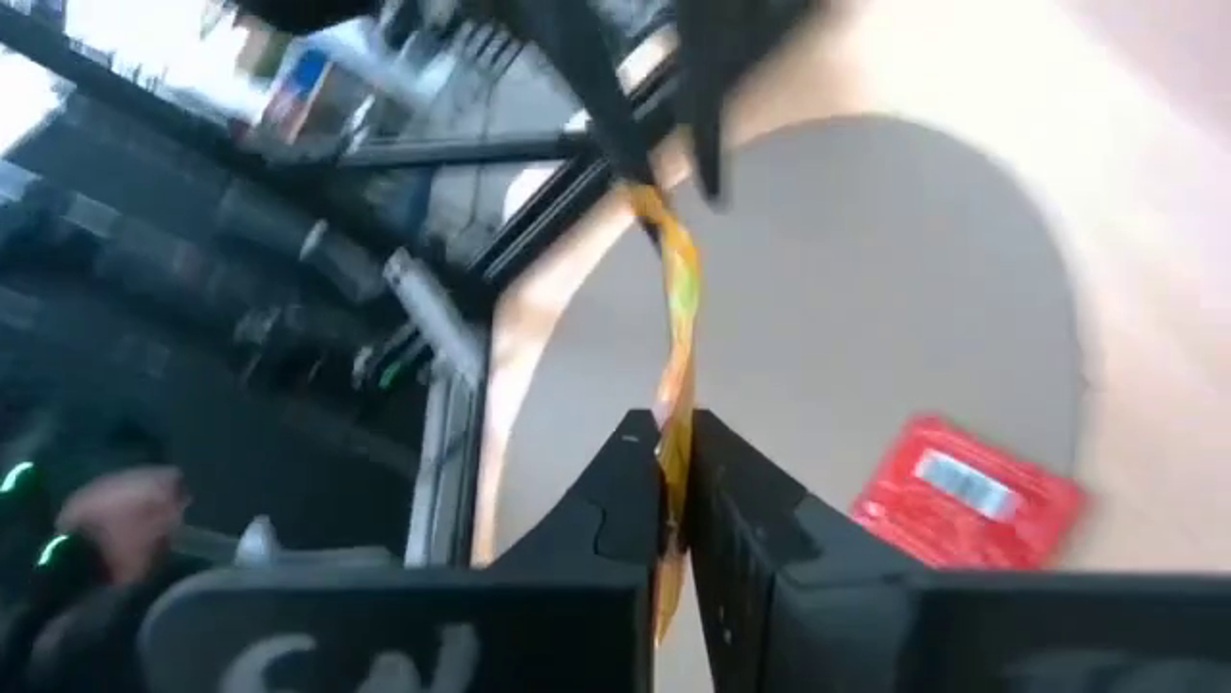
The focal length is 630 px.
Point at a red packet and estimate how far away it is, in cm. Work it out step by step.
Pixel: (972, 509)
Edge pixels: (881, 466), (1054, 549)
Apparent size = sqrt((1054 - 881)^2 + (549 - 466)^2) = 192 px
True size ≈ 6.6 cm
Depth = focal length * true size / apparent size = 630 * 6.6 / 192 = 21.7 cm
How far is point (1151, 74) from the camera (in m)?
0.25
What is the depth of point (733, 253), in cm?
40.3
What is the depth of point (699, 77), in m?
0.14
